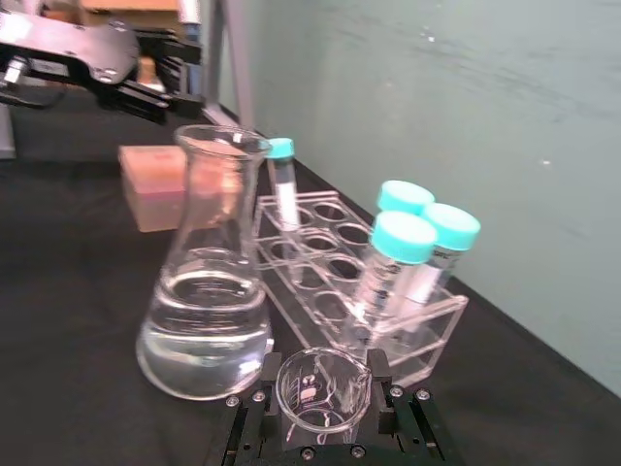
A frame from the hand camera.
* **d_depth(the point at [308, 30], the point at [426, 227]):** 86 centimetres.
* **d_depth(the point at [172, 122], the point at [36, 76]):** 34 centimetres.
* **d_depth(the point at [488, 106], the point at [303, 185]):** 18 centimetres.
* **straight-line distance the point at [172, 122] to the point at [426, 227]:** 54 centimetres.
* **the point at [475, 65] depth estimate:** 71 centimetres.
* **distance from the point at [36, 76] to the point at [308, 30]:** 93 centimetres.
